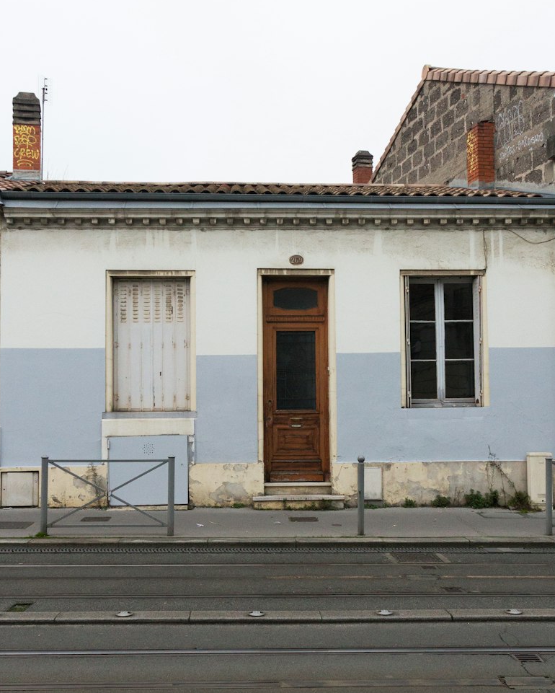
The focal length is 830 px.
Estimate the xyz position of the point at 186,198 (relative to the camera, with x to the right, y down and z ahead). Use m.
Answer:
(-1.37, -2.22, 12.44)

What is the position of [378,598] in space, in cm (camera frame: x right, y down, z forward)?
(93, 234, 773)

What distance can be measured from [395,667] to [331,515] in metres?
6.02

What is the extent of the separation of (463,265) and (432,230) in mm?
734

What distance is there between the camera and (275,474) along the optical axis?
507 inches

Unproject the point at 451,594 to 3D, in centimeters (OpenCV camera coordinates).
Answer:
(165, 234, 786)

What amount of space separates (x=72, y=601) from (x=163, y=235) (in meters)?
6.39

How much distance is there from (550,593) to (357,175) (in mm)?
17886

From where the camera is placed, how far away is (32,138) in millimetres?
16291

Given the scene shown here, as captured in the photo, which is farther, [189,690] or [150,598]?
[150,598]

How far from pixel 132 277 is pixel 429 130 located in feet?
32.1

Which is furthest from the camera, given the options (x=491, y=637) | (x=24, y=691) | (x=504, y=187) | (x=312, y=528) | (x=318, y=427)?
(x=504, y=187)

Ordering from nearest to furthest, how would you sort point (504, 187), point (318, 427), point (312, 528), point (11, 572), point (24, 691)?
point (24, 691) → point (11, 572) → point (312, 528) → point (318, 427) → point (504, 187)

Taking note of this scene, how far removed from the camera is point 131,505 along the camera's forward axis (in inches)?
442

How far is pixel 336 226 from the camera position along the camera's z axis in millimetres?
12744

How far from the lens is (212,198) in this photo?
40.9 feet

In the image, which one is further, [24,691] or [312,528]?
[312,528]

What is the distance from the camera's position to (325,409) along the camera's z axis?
12939 millimetres

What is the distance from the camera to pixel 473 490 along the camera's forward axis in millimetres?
12690

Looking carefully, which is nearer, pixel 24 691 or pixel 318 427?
pixel 24 691

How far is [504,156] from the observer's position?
15392mm

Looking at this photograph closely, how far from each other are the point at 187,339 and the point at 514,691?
8.30 metres

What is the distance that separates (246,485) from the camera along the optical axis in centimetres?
1251
